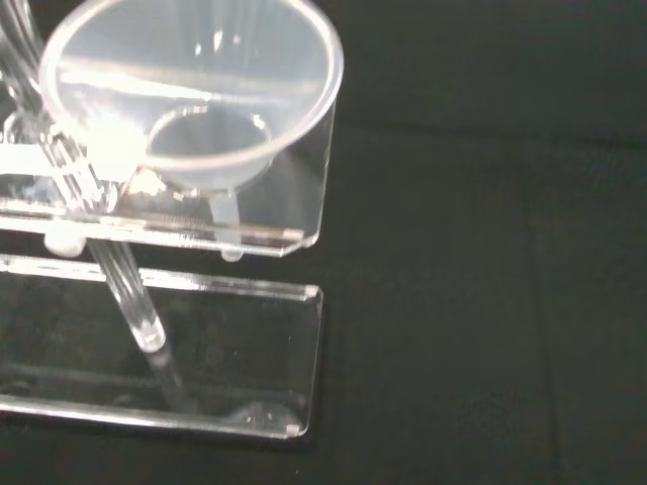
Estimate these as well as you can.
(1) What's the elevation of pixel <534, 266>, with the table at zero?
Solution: 0.0cm
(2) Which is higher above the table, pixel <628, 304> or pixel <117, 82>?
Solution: Pixel <117, 82>
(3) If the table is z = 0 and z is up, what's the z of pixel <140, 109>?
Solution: 19.4cm
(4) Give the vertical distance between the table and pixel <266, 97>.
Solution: 19.6cm
